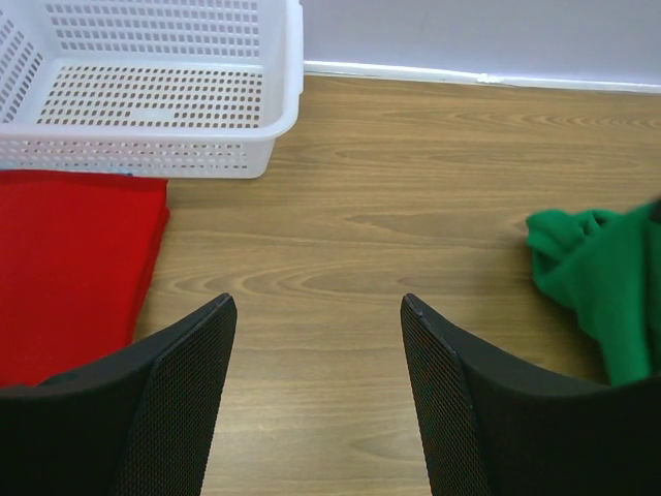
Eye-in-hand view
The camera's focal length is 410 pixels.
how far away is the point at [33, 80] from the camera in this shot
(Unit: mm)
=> 482
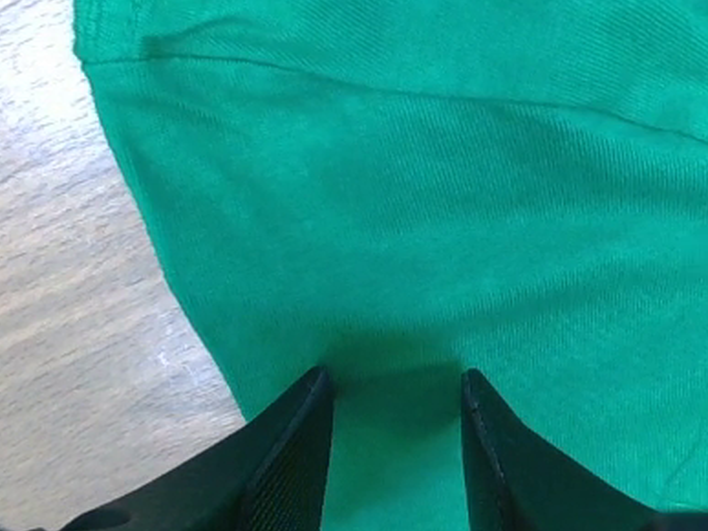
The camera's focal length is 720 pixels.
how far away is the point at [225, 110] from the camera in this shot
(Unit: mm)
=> 133
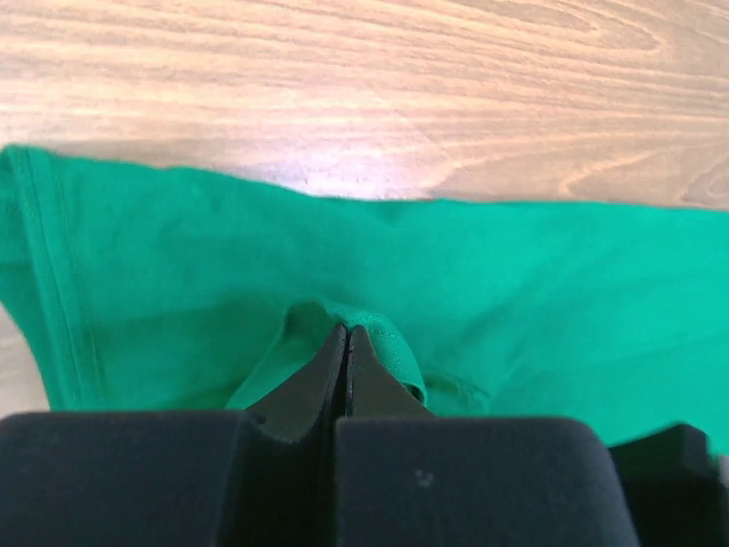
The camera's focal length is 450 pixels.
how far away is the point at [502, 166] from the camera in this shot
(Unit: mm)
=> 251
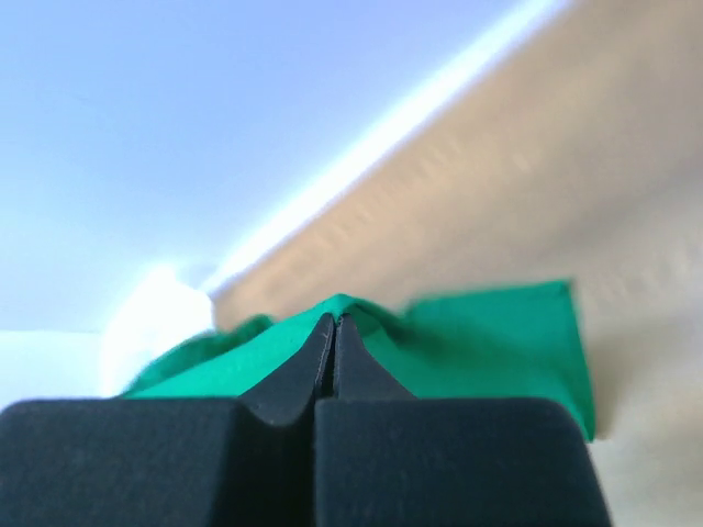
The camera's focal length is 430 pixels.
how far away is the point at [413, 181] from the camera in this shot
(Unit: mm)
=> 545
